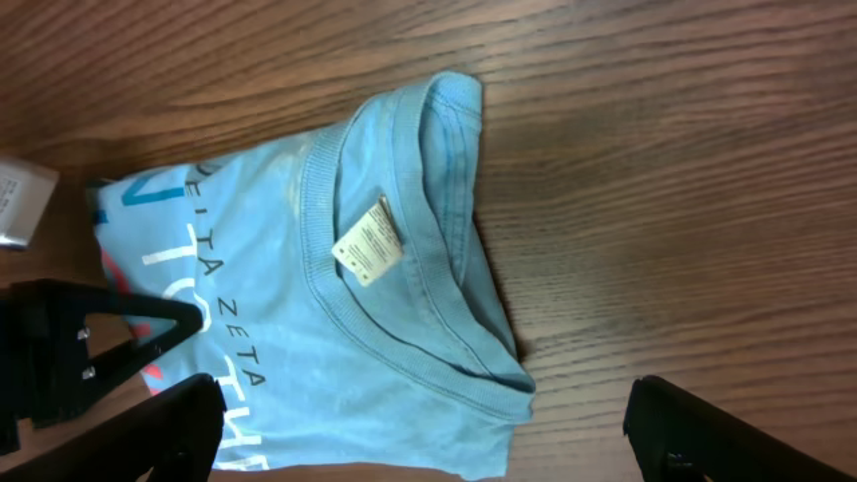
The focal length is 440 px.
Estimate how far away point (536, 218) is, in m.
0.222
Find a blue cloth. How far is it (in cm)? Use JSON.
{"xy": [370, 374], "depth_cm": 25.2}
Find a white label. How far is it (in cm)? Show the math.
Pixel: (367, 249)
Endpoints: (355, 224), (394, 264)
Span in the image = √((394 − 355)² + (264 − 224)²) = 56 px
True span ≈ 2.9 cm
Distance from the camera = focal length × true span ÷ span in the image = 440 × 2.9 ÷ 56 = 22.8 cm
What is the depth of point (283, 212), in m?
0.235
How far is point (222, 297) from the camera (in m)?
0.260
